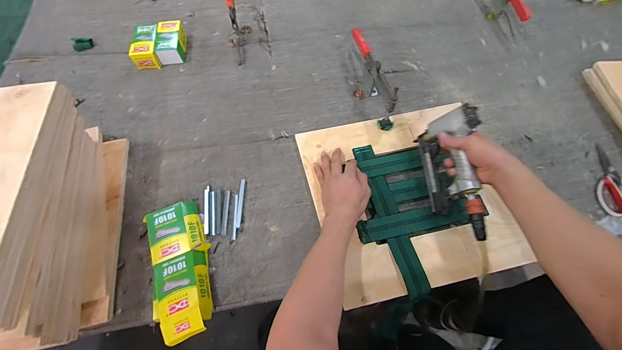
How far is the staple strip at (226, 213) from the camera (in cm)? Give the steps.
Edges: (227, 190), (223, 235)
Physical size ≈ 10.1 cm
Apparent size = sqrt((227 - 223)^2 + (235 - 190)^2) = 45 px
Focal length ≈ 270 px
Depth = focal length * physical size / apparent size = 270 * 10.1 / 45 = 60.6 cm
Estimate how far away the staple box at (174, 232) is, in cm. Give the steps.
Edges: (148, 242), (201, 222)
Physical size ≈ 11.8 cm
Apparent size = sqrt((201 - 148)^2 + (242 - 222)^2) = 57 px
Depth = focal length * physical size / apparent size = 270 * 11.8 / 57 = 55.9 cm
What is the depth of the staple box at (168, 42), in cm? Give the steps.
Edges: (169, 20), (169, 64)
Physical size ≈ 13.0 cm
Apparent size = 64 - 20 = 44 px
Depth = focal length * physical size / apparent size = 270 * 13.0 / 44 = 79.8 cm
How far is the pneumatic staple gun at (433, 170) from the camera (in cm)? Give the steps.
Edges: (470, 105), (476, 239)
Physical size ≈ 27.8 cm
Apparent size = sqrt((476 - 470)^2 + (239 - 105)^2) = 134 px
Depth = focal length * physical size / apparent size = 270 * 27.8 / 134 = 56.0 cm
